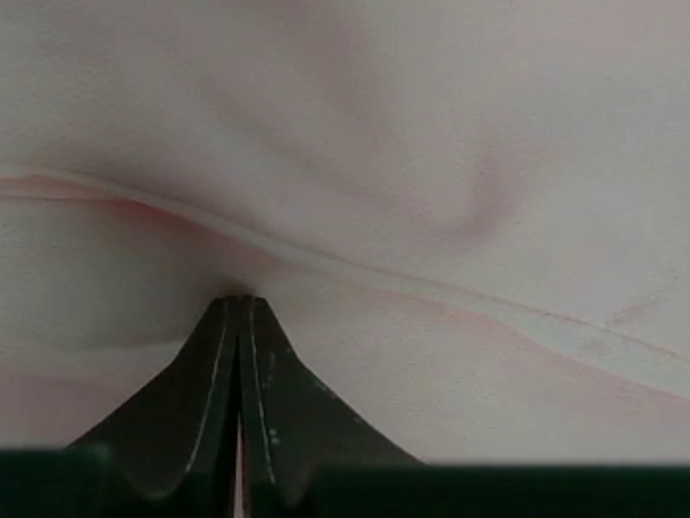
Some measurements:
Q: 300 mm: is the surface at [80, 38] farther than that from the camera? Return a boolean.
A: False
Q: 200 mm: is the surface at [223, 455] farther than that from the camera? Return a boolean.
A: False
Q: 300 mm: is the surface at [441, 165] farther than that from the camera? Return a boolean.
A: False
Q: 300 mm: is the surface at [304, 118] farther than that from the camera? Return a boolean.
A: False
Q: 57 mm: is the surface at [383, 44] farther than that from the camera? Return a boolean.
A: True
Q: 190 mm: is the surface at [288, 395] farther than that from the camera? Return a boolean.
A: False
